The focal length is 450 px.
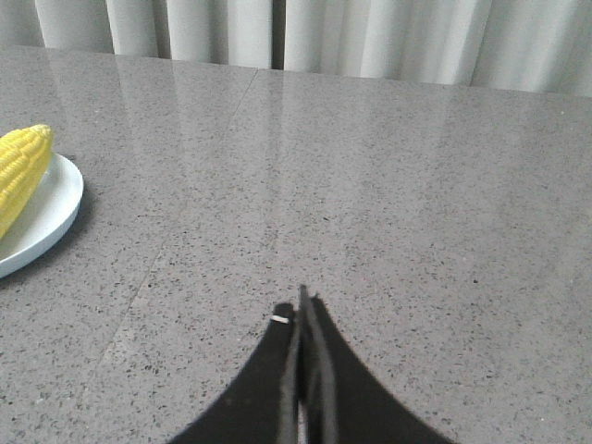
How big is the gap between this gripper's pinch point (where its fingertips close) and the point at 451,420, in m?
0.175

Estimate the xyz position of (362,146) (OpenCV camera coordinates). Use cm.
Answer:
(7.6, -7.1, 50.1)

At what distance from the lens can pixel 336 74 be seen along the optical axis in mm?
702

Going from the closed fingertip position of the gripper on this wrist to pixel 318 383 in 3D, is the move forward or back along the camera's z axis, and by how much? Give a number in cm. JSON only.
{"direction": "back", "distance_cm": 4.0}

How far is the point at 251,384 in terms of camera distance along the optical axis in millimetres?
77

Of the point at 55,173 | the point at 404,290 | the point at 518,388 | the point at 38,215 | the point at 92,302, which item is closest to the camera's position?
the point at 518,388

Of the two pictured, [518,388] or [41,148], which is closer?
[518,388]

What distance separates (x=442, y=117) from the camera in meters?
0.572

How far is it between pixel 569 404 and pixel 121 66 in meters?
0.651

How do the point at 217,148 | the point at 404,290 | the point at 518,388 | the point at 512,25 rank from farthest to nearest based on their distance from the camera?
1. the point at 512,25
2. the point at 217,148
3. the point at 404,290
4. the point at 518,388

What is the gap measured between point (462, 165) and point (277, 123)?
0.212 meters

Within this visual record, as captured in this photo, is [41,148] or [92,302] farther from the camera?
[41,148]

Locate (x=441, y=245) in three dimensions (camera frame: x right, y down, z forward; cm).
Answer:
(12.0, 2.8, 36.8)

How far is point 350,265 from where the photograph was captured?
343 mm

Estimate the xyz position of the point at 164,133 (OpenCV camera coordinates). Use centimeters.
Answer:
(-14.1, -8.5, 50.0)

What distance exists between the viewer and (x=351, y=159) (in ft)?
1.564

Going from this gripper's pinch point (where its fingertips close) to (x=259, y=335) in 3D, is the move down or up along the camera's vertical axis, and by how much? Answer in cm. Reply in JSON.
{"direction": "down", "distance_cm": 4.6}

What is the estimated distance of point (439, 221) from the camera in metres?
0.395

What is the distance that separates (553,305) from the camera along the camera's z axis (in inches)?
12.65

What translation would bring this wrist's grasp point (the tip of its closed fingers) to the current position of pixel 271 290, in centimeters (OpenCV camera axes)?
(-1.8, 2.4, 20.1)

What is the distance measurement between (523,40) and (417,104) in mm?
190

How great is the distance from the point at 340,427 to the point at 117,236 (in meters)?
0.327

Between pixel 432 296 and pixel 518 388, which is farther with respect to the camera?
pixel 432 296

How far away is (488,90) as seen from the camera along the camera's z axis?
0.659m

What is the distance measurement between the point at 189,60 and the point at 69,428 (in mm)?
573

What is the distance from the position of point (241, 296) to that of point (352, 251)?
0.319ft

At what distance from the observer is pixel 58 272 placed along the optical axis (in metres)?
0.322
